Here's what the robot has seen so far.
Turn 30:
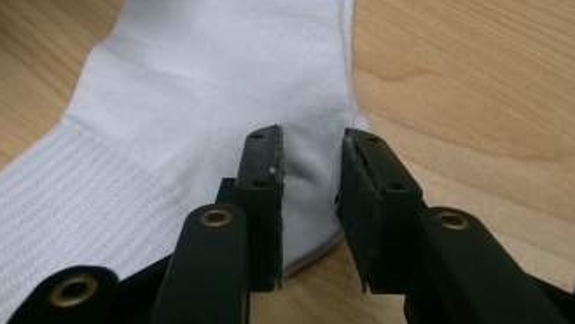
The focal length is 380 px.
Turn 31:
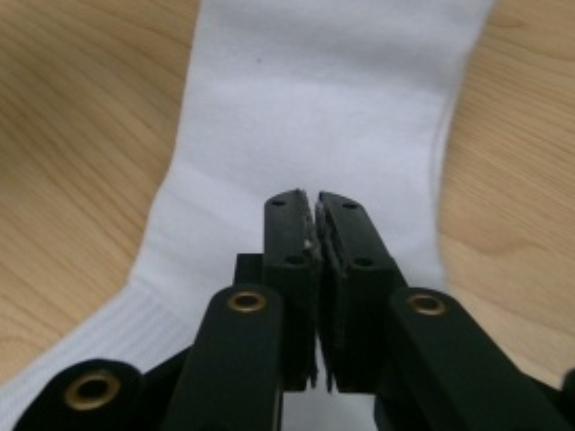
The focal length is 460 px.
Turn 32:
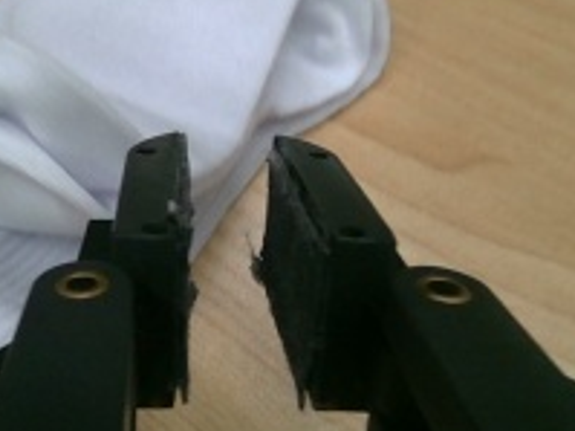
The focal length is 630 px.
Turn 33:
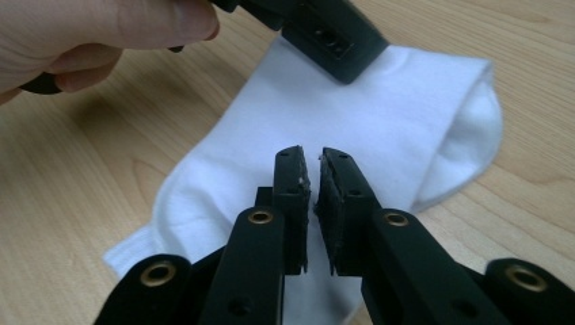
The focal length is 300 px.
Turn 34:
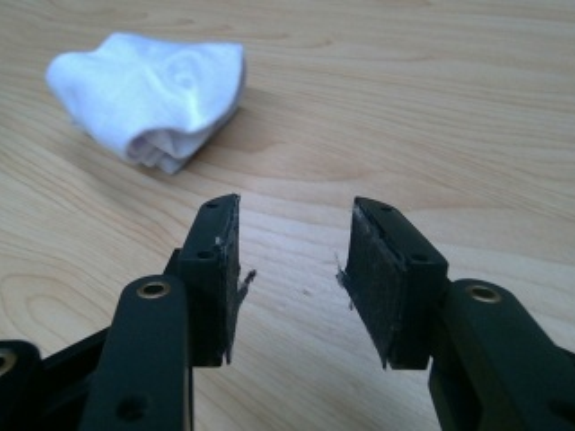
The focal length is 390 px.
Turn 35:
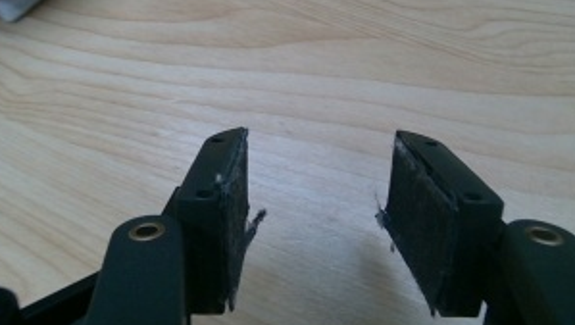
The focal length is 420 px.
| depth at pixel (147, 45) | 16.8 centimetres |
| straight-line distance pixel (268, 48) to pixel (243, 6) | 2.9 centimetres |
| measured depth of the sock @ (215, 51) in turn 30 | 12.6 centimetres |
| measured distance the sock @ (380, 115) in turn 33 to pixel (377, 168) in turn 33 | 2.3 centimetres |
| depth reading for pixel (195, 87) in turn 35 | 15.5 centimetres |
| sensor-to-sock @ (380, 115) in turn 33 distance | 11.3 centimetres |
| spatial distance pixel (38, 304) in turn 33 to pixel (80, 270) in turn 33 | 1.8 centimetres |
